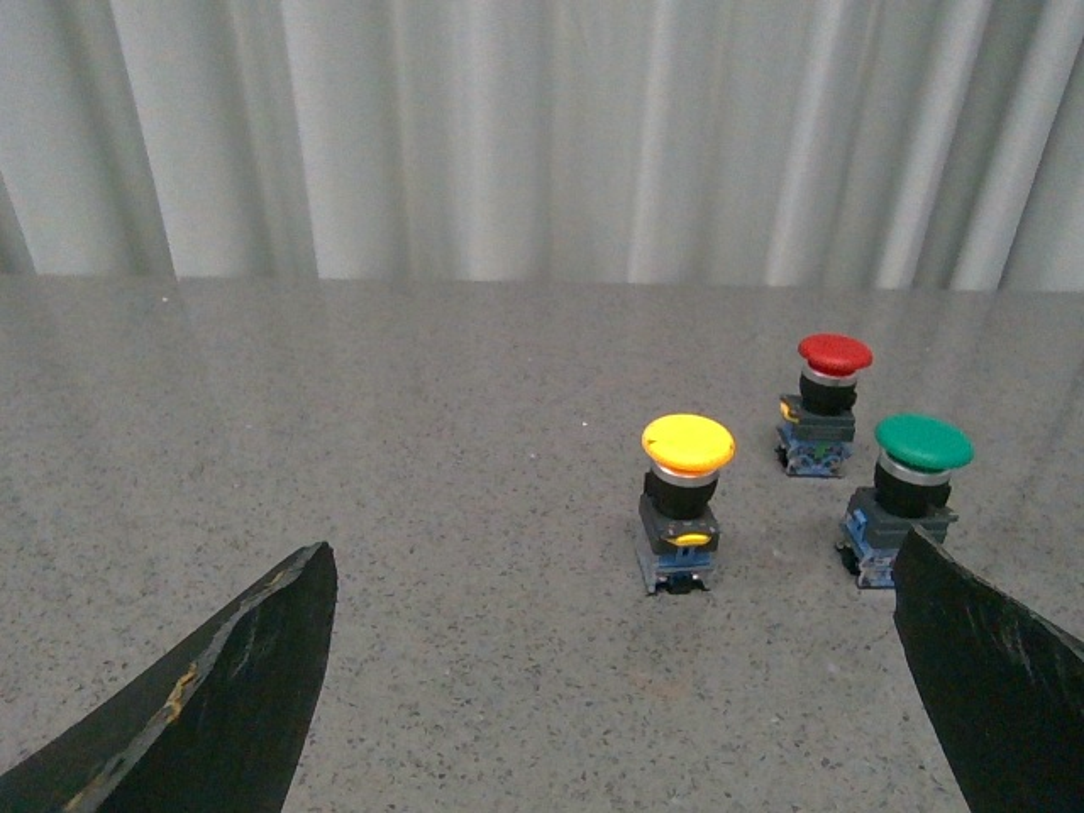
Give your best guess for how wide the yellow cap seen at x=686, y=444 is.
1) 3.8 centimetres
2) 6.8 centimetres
1
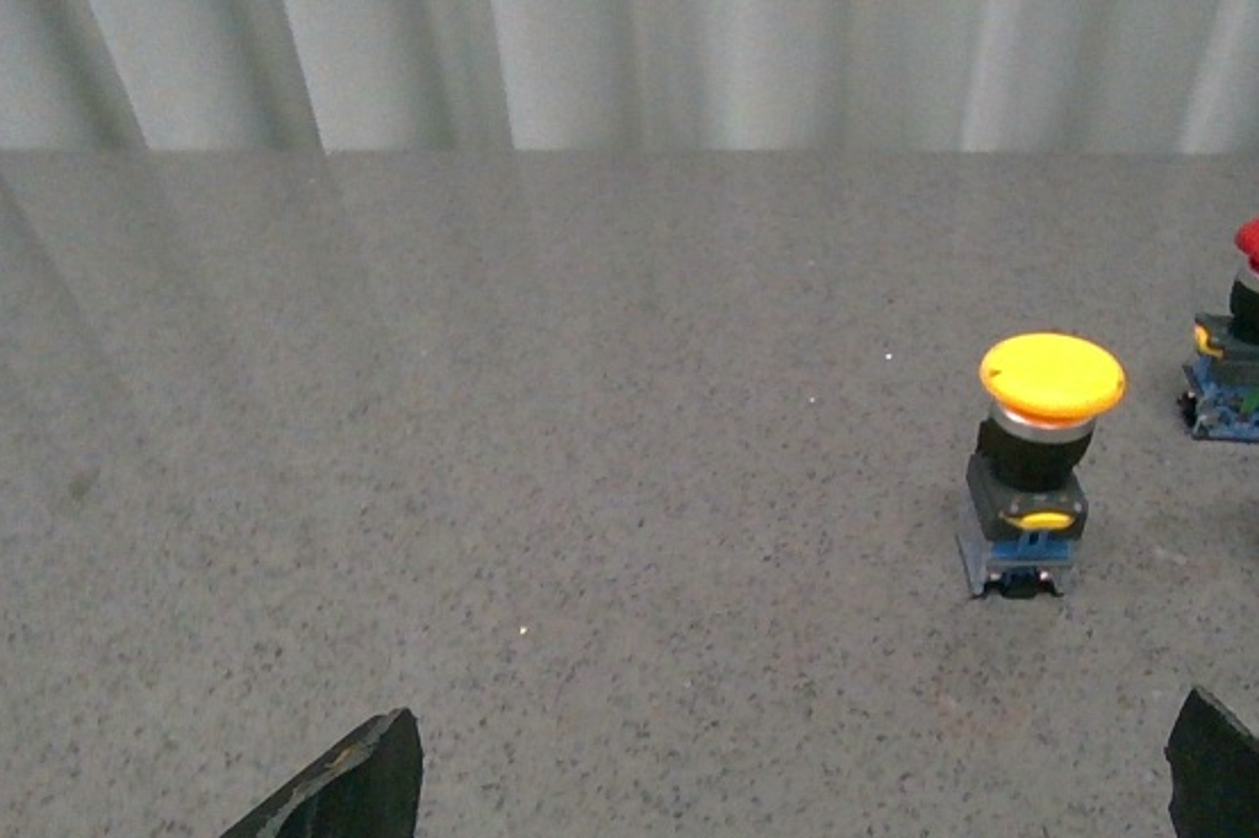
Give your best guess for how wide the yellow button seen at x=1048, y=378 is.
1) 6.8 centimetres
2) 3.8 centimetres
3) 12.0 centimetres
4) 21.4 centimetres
2
